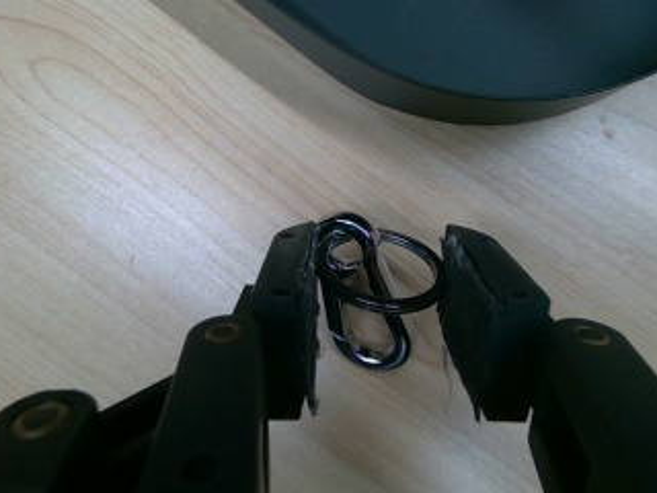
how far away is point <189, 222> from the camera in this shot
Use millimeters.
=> Roughly 135 mm.
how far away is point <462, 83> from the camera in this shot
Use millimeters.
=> Roughly 124 mm.
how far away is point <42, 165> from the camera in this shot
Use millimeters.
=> Roughly 139 mm.
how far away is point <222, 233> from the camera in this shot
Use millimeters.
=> Roughly 135 mm.
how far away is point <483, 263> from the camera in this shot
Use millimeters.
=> Roughly 79 mm.
